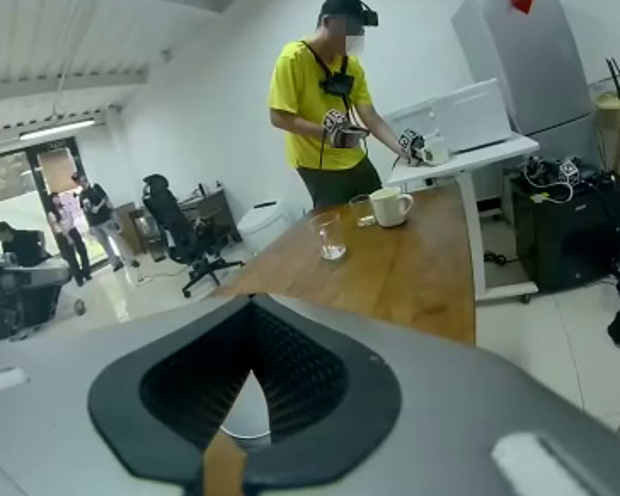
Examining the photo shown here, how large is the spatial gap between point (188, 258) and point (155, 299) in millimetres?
731

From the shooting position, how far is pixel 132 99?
127.02 inches

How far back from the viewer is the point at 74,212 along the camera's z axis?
11.076ft

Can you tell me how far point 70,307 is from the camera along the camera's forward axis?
2.502 m

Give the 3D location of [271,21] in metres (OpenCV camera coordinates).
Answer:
(-0.273, -2.118, 1.808)

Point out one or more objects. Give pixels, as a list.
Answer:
- glass [334,242]

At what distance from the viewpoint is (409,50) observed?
1572mm

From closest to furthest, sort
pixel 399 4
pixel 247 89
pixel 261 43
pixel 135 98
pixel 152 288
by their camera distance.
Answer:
1. pixel 399 4
2. pixel 261 43
3. pixel 247 89
4. pixel 152 288
5. pixel 135 98

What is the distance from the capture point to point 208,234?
223.3 cm

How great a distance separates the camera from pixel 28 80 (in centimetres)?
145.0

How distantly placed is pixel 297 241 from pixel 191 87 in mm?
2994

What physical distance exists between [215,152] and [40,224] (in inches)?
141.65

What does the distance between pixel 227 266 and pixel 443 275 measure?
2.365m

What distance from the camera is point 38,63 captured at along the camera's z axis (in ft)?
4.369

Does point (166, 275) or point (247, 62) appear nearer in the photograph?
point (247, 62)

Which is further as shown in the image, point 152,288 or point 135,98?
point 135,98

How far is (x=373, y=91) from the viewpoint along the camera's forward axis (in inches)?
73.02

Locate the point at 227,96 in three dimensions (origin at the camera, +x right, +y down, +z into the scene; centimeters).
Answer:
(-89.8, -168.7, 244.2)
